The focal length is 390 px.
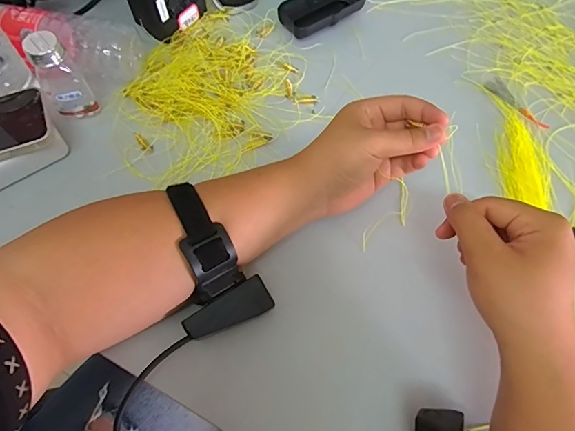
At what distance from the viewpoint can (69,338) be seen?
277mm

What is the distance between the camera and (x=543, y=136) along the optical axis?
427 millimetres

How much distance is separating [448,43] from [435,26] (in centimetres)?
3.1

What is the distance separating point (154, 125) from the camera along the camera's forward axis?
0.411 m

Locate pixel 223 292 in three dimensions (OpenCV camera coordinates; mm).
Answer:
(-50, 60, 306)

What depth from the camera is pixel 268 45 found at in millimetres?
477

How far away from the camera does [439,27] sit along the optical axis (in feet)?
1.649

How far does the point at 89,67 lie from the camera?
0.454 metres

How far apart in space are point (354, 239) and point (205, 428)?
313mm

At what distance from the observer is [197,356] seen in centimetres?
32.3

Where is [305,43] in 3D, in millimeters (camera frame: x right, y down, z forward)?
(21, -207, 480)

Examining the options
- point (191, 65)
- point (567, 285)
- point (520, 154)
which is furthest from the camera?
point (191, 65)

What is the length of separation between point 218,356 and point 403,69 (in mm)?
380

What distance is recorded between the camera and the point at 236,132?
1.366 feet

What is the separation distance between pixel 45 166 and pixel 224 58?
0.223m

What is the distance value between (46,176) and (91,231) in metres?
0.170

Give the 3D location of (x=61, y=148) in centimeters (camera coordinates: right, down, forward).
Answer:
(-22.1, -6.5, 39.0)

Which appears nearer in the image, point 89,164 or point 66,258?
point 66,258

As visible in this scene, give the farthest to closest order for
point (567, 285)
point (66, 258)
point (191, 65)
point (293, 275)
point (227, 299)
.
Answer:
1. point (191, 65)
2. point (293, 275)
3. point (227, 299)
4. point (66, 258)
5. point (567, 285)

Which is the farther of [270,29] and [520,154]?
[270,29]

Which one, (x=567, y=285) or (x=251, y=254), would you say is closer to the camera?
(x=567, y=285)

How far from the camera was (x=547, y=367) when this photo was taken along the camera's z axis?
22.6cm

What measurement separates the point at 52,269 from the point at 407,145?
273 mm
